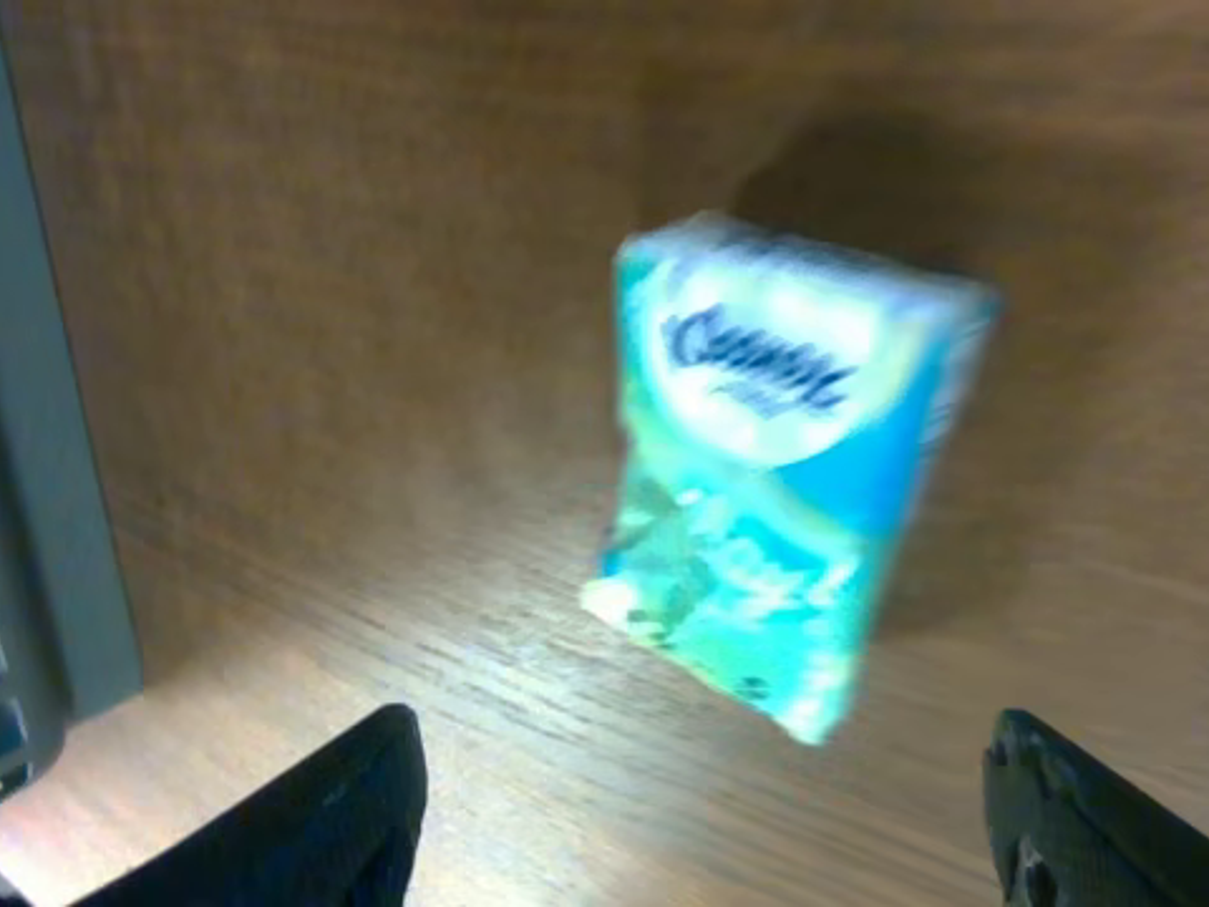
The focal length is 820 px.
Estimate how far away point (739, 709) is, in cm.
17.9
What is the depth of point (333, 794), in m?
0.072
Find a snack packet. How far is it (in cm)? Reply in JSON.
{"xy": [799, 348], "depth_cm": 11.2}
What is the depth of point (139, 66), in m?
0.225
